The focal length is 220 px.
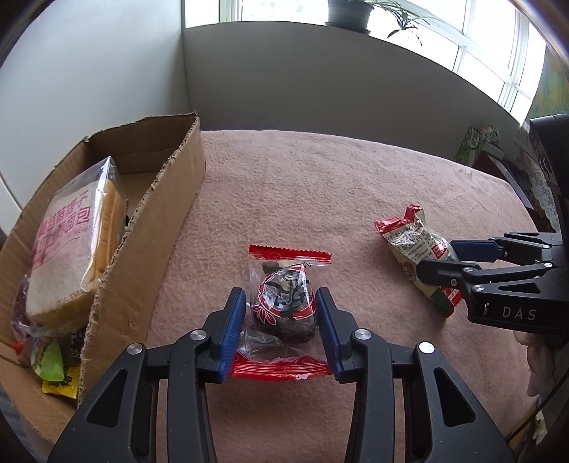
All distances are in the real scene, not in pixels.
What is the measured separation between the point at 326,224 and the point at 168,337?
0.476ft

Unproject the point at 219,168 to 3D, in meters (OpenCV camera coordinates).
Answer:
(-0.064, -0.070, 0.215)

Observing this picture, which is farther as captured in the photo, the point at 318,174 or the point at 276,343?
the point at 318,174

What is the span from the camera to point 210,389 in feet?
0.32

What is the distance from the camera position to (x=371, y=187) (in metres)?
0.21

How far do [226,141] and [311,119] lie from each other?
52.0 centimetres

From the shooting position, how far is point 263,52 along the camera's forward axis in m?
0.47

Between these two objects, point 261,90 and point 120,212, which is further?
point 261,90

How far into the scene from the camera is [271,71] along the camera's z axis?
0.52 m

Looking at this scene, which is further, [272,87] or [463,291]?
[272,87]

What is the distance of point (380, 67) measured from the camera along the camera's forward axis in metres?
0.48

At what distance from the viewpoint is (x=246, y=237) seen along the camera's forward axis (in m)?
0.16

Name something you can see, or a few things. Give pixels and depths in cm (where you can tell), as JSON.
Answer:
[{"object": "pouch", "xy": [416, 246], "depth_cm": 14.9}, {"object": "cardboard box", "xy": [152, 227], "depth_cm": 10.9}, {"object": "bread bag", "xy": [67, 250]}, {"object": "green carton", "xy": [477, 143]}]

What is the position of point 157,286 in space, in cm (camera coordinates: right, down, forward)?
(-8.1, 3.3, 12.6)

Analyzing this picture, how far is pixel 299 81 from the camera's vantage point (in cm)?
54.8

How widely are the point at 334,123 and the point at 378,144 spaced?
46.2 centimetres

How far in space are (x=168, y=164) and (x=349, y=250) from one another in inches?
5.56

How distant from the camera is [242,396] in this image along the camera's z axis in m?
0.10
